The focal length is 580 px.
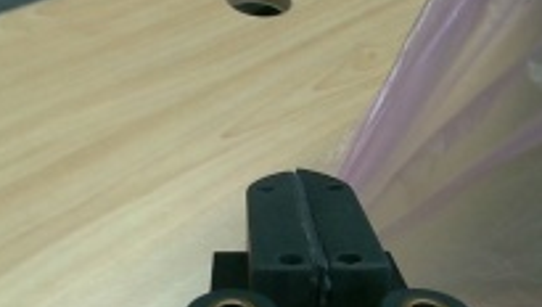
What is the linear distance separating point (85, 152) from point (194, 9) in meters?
0.16

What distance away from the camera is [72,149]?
307mm

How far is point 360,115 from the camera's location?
359 millimetres

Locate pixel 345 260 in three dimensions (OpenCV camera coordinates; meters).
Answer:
(0.011, 0.016, 0.086)

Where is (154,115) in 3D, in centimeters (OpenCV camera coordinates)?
(-6.8, -2.2, 33.5)

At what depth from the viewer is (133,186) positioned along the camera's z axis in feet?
0.96

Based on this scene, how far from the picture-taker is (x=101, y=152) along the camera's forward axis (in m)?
0.31

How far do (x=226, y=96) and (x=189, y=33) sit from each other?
7.2 cm

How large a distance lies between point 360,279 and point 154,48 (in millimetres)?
325

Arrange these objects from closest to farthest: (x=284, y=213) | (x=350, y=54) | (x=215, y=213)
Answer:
1. (x=284, y=213)
2. (x=215, y=213)
3. (x=350, y=54)

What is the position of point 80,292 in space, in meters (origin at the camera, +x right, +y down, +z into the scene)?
(-0.084, 0.061, 0.244)

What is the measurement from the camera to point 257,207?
102 mm

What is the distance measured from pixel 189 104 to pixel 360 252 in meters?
0.27

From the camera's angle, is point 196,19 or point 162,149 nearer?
point 162,149

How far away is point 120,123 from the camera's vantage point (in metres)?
0.33

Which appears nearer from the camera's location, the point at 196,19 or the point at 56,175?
the point at 56,175

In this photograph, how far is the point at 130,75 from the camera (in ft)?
1.18

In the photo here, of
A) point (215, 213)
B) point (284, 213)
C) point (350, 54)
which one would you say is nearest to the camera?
point (284, 213)

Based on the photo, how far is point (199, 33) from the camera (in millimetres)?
402

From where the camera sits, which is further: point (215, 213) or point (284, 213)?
point (215, 213)

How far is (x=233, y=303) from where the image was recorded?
0.07m

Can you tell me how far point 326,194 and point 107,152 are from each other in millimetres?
219
